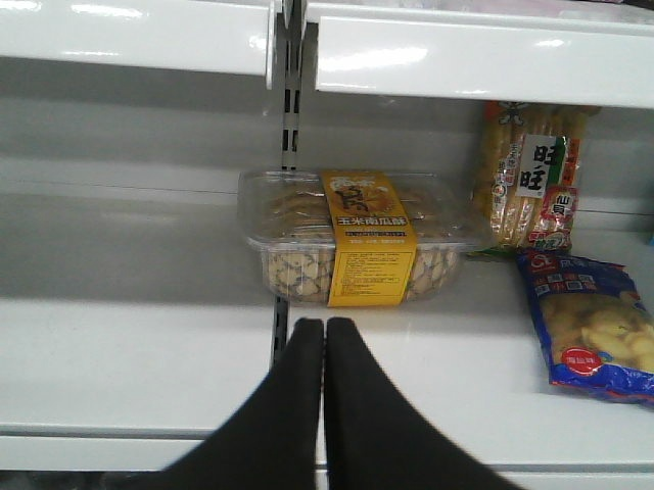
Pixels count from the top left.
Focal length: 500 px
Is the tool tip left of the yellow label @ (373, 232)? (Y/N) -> Y
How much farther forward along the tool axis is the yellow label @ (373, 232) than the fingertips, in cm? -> 31.9 cm
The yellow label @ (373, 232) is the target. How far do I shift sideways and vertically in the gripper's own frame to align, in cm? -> right by 4.4 cm, down by 9.4 cm
